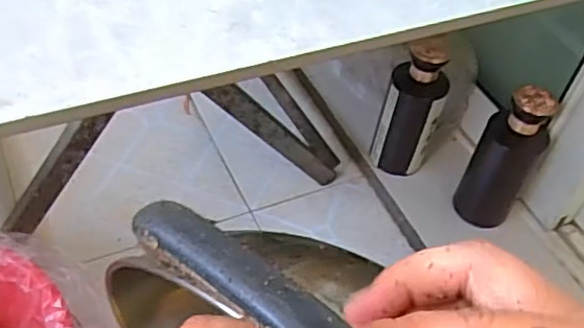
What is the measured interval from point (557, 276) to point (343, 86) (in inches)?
17.33

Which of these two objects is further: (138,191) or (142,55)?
(138,191)

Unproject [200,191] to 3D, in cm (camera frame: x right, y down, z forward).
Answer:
(-13.1, 4.0, 91.7)

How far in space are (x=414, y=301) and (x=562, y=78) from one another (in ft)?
2.39

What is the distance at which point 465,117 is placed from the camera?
3.401ft

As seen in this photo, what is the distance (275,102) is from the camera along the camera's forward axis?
0.94 meters

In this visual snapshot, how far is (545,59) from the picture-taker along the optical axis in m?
0.87

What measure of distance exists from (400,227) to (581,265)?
0.804ft

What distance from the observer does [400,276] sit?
0.713 ft

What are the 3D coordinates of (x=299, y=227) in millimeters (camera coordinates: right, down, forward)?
(10, 88, 897)

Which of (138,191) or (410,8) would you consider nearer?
(410,8)

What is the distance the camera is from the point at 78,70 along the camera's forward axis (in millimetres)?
303

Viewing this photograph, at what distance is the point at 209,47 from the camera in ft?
1.06

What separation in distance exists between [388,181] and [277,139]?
0.27 metres

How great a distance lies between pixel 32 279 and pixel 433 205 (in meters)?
0.60

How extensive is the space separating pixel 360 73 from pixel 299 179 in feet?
0.72

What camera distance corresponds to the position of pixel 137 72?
12.00 inches

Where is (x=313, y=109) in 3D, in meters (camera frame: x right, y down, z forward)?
(0.035, -0.089, 1.043)

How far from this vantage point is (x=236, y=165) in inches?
37.68

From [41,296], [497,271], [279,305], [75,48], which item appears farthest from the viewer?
[41,296]

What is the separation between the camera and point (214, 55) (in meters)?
0.32

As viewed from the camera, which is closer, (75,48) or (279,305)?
(279,305)

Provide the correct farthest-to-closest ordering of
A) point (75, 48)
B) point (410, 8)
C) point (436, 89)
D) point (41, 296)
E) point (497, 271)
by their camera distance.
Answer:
point (436, 89), point (41, 296), point (410, 8), point (75, 48), point (497, 271)
